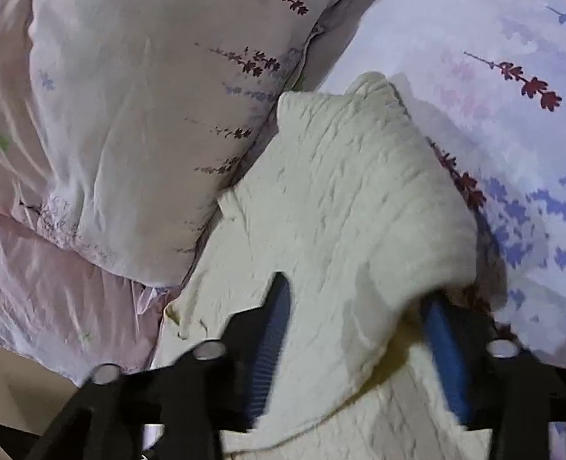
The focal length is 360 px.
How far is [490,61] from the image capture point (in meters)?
0.129

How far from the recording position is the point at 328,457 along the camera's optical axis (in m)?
0.164

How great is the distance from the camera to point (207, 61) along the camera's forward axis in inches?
9.17

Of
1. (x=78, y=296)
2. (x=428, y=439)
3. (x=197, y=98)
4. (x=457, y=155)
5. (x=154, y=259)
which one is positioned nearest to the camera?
(x=428, y=439)

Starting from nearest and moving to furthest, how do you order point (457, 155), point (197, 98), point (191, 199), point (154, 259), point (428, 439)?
point (428, 439) < point (457, 155) < point (197, 98) < point (191, 199) < point (154, 259)

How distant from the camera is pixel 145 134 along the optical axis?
264 millimetres

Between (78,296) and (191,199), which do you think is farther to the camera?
(78,296)

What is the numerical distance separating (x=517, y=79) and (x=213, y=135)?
0.751 ft

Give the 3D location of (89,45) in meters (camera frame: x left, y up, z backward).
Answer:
(0.144, 0.122, -0.206)

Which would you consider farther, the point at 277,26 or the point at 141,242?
the point at 141,242

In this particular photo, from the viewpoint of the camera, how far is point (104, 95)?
235mm

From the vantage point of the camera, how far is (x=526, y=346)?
0.320ft

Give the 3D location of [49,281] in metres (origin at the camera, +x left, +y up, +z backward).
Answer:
(0.340, -0.080, -0.441)

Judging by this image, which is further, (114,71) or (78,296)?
(78,296)

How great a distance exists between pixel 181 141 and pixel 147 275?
7.76 inches

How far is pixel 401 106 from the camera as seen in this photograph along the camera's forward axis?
0.169 metres

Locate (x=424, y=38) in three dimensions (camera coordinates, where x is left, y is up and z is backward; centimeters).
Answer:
(-7.5, 10.7, -17.0)

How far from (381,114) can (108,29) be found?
7.52 inches

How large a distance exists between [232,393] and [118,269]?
0.377 m

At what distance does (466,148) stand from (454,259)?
5.6 centimetres

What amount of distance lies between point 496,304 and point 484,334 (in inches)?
1.41

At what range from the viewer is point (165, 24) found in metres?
0.203

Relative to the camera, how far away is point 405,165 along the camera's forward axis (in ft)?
0.446
